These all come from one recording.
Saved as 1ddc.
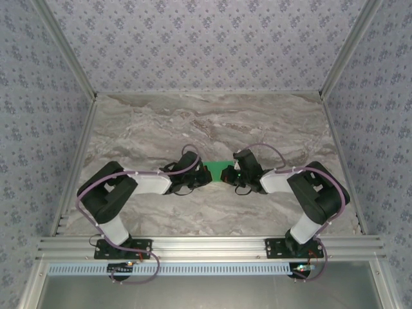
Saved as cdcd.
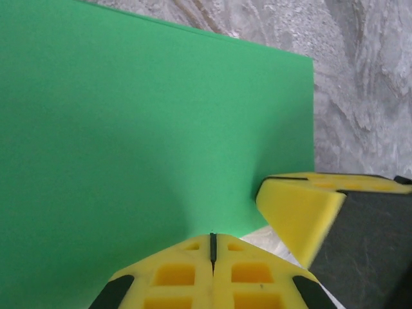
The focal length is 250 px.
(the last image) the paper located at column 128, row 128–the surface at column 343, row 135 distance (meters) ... 0.17
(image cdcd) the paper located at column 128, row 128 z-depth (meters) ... 0.09
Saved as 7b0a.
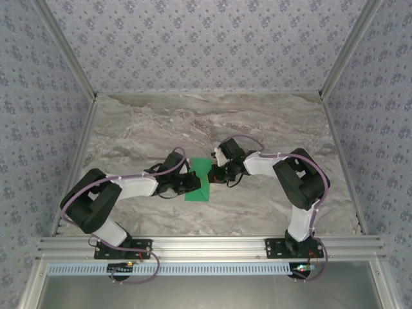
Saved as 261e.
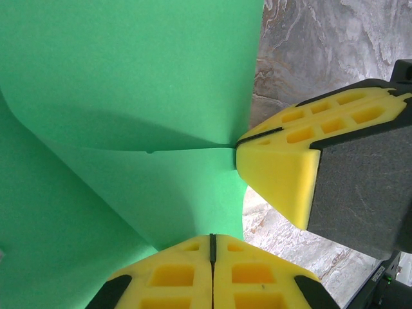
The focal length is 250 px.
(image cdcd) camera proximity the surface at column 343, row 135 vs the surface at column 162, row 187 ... surface at column 162, row 187
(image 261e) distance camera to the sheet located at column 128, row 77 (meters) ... 0.08
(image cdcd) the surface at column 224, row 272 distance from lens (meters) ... 0.07
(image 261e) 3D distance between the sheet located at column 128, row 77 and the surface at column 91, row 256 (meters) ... 0.06
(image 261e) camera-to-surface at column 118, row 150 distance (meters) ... 0.09
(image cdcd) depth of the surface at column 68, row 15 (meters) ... 0.07
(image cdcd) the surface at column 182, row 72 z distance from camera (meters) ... 0.10
